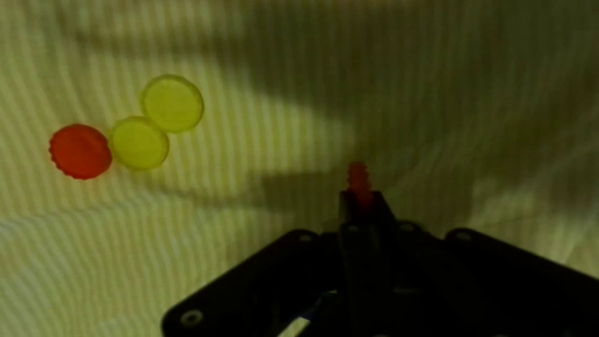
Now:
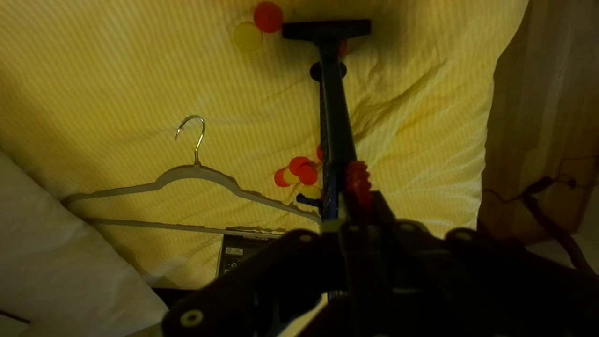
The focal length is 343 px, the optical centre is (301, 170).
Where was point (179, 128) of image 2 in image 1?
out of view
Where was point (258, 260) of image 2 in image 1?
on the gripper
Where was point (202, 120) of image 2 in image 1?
out of view
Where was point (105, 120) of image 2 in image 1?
out of view
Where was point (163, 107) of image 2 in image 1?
out of view
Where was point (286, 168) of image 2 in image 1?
out of view
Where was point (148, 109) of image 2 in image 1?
out of view
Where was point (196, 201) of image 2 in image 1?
out of view
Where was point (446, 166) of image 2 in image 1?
out of view
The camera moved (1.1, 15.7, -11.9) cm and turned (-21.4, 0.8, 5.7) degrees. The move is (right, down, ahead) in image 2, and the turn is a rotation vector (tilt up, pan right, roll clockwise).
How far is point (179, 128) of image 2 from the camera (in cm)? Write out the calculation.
Same point in image 1: out of view, so can't triangulate
Depth ≈ 43.3 cm
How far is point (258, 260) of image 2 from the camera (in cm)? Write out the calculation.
Same point in image 1: it moves with the camera, so can't triangulate
Depth ≈ 10.8 cm
